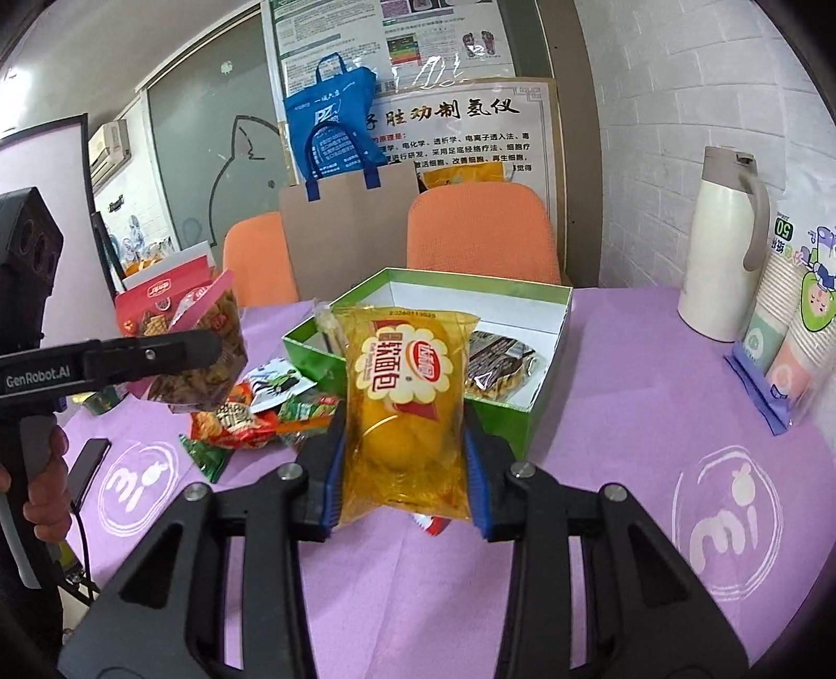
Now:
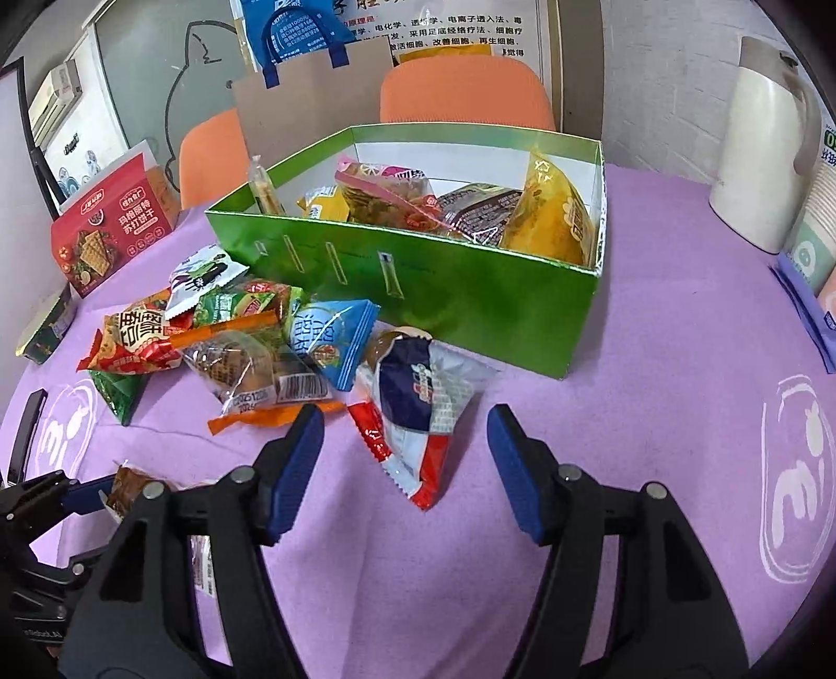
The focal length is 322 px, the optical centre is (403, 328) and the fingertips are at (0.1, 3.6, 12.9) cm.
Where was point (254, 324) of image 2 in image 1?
[327, 423]
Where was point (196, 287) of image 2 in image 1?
[275, 392]
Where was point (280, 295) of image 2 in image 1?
[341, 405]
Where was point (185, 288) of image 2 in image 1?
[267, 392]
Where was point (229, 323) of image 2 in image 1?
[307, 422]
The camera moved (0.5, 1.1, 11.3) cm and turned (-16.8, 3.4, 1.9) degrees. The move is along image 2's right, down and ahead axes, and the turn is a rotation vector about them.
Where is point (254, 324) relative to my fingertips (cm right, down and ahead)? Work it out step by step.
Same point in image 1: (327, 423)
Lens distortion: too large to triangulate
Depth ≈ 16.6 cm
Right of the camera ≈ -8.3 cm
Down from the camera ≈ -0.2 cm
From the fingertips = (right, down, depth) − fingertips = (-8.3, -0.2, 16.6) − (0.1, 3.6, 12.9) = (-8.4, -3.8, 3.7) cm
Between the fingers? no
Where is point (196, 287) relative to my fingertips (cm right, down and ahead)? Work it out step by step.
Same point in image 1: (275, 392)
Lens distortion: too large to triangulate
Depth ≈ 21.6 cm
Right of the camera ≈ -16.4 cm
Down from the camera ≈ -3.3 cm
From the fingertips = (right, down, depth) − fingertips = (-16.4, -3.3, 21.6) − (0.1, 3.6, 12.9) = (-16.5, -6.9, 8.7) cm
Between the fingers? no
